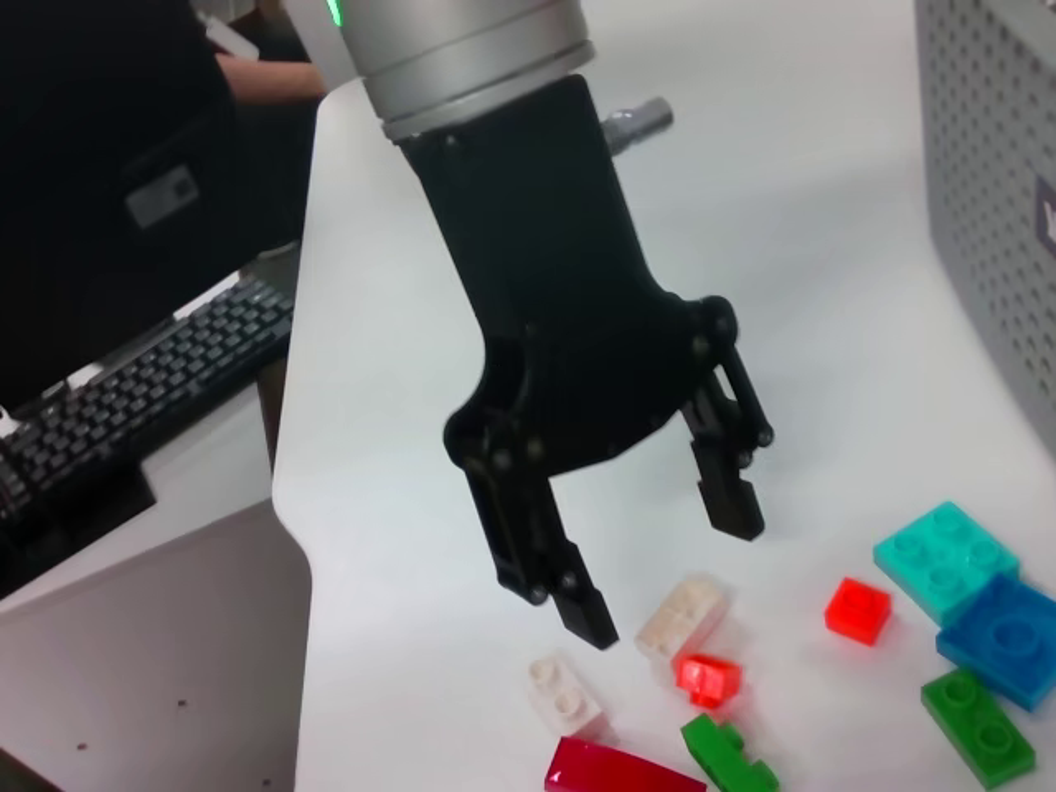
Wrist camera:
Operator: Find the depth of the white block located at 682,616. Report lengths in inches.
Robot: 13.4 in
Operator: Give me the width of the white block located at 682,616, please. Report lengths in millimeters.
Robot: 17 mm
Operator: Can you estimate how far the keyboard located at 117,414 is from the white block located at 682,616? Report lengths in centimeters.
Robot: 66.6 cm
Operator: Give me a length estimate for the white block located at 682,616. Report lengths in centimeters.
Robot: 3.3 cm
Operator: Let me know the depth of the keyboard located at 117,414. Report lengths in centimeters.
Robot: 86.2 cm
